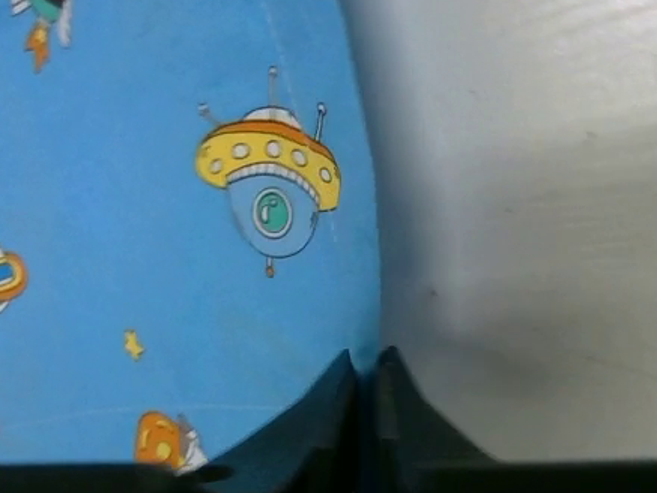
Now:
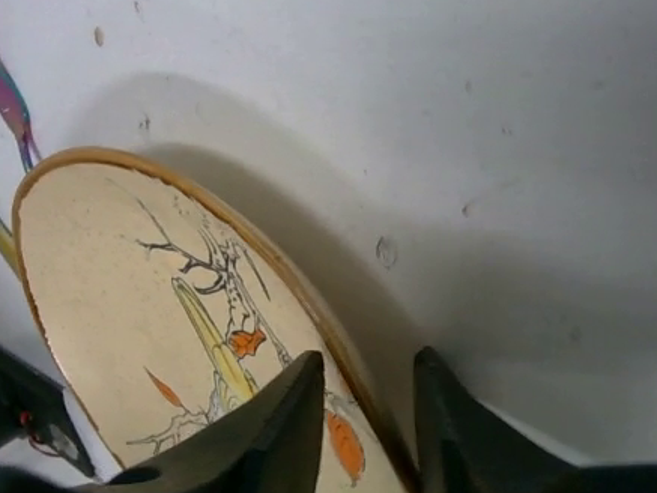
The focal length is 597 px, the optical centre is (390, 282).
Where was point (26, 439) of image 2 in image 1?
out of view
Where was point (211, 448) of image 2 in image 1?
on the gripper
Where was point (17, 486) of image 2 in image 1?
on the gripper
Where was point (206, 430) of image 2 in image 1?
on the gripper
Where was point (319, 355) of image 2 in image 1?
on the gripper
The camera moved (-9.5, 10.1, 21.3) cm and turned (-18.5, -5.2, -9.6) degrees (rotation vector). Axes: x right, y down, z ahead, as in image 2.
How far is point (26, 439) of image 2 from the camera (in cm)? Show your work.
Match in image 1: out of view, so can't triangulate
Estimated depth ≈ 44.1 cm
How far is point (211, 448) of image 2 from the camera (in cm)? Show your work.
Match in image 1: it moves with the camera, so can't triangulate
Estimated depth ≈ 8.4 cm
